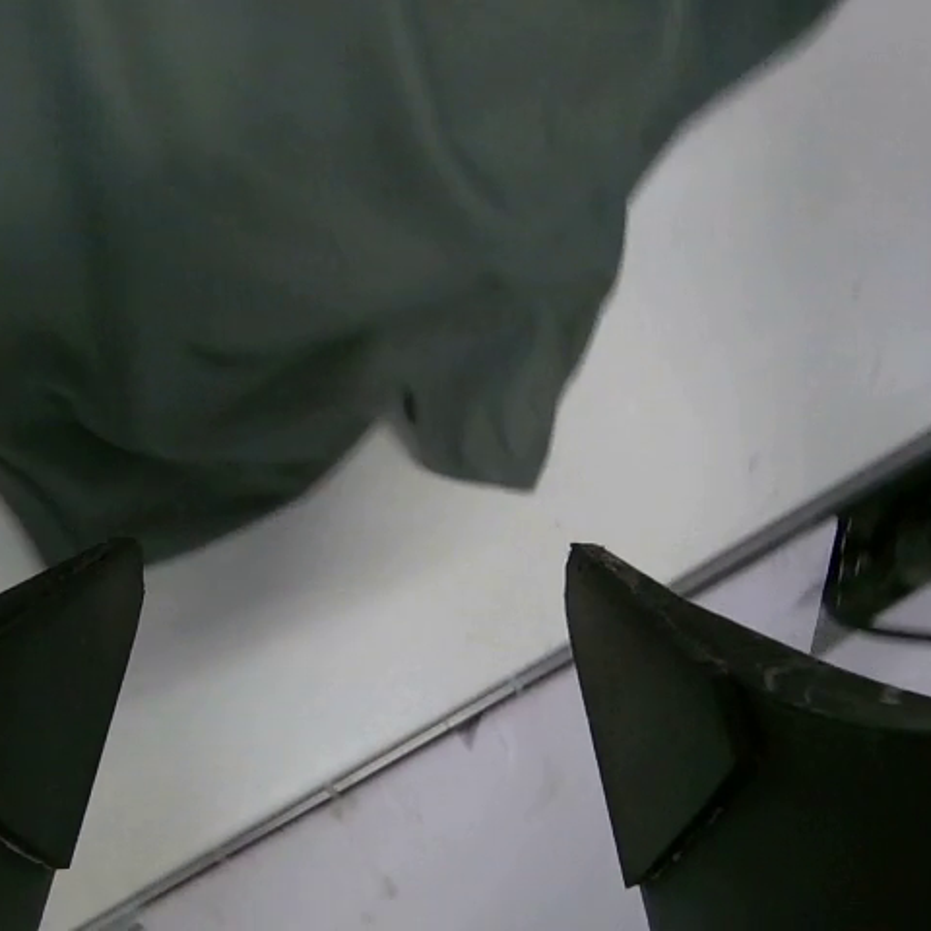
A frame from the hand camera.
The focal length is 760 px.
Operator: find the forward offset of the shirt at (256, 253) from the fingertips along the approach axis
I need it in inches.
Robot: 3.8 in
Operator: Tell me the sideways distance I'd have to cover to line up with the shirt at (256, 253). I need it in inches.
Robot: left 1.1 in
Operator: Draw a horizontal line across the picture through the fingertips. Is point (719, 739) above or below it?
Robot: below
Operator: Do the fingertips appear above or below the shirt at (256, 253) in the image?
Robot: below
